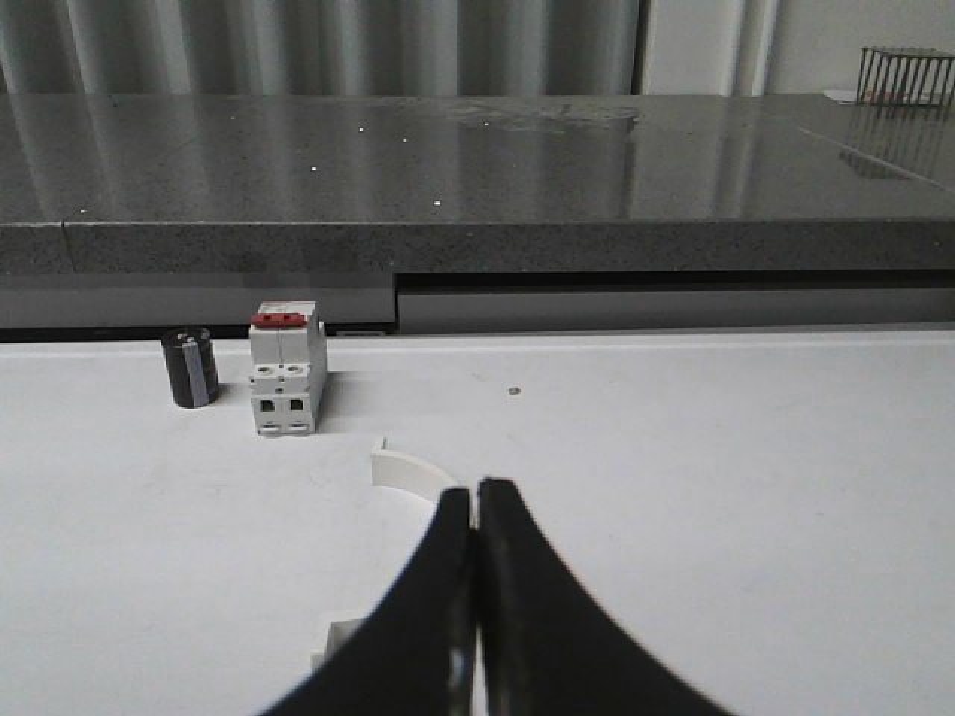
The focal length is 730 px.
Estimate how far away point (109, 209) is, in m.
0.542
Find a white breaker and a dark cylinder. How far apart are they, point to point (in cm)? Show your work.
White breaker: at (287, 331), depth ~ 43.6 cm
Dark cylinder: at (187, 346), depth ~ 46.5 cm
Offset in the image plane ~ 7.1 cm
Depth offset = 46.5 - 43.6 = 2.9 cm
Straight-line distance = sqrt(offset in the image plane**2 + depth offset**2) = sqrt(7.1**2 + 2.9**2) = 7.7 cm
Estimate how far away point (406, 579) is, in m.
0.085
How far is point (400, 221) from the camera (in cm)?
52.6
